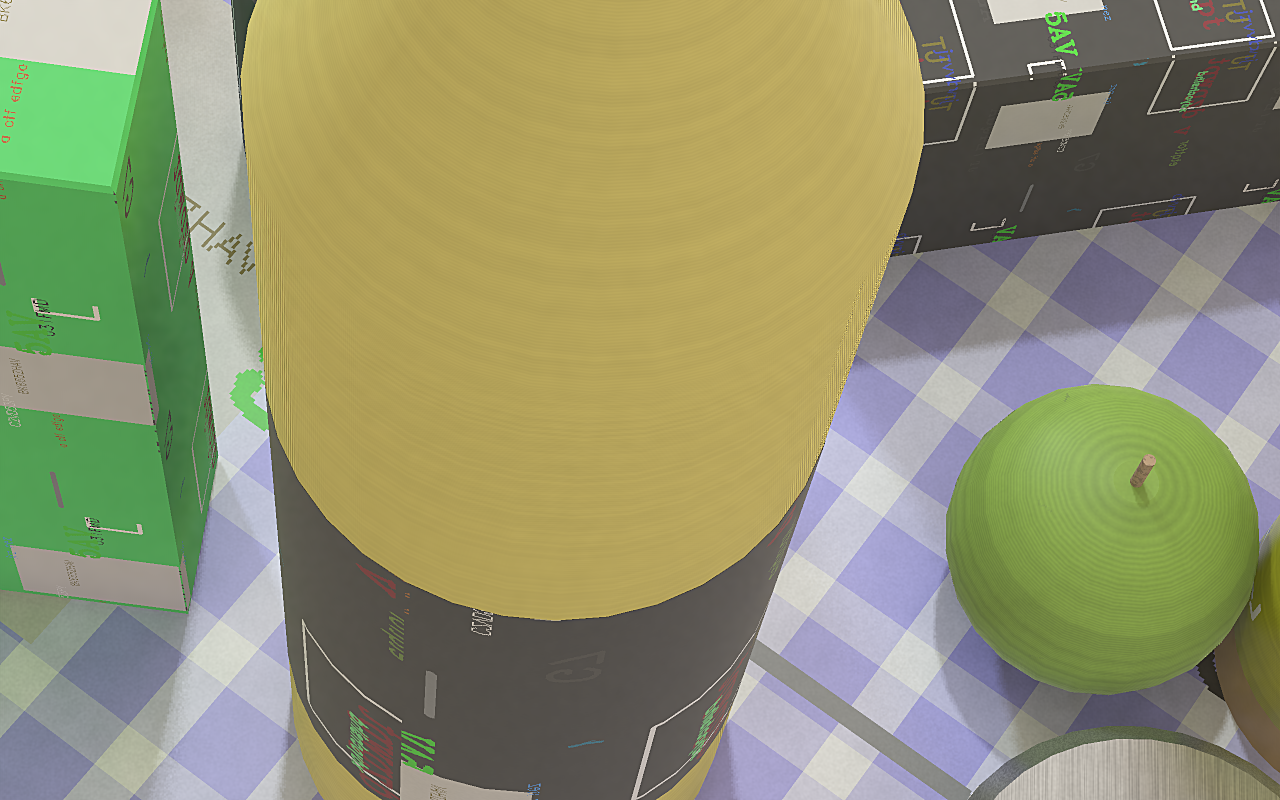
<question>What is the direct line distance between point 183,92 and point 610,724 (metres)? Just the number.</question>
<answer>0.225</answer>
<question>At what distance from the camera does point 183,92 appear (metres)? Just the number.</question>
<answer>0.618</answer>
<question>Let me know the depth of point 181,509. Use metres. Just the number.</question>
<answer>0.532</answer>
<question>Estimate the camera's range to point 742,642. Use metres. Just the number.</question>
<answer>0.467</answer>
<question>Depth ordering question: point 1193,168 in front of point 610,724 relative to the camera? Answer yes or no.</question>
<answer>no</answer>
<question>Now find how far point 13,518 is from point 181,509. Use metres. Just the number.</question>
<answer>0.032</answer>
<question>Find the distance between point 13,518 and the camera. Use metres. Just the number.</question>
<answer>0.528</answer>
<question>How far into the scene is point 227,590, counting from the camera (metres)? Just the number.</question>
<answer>0.569</answer>
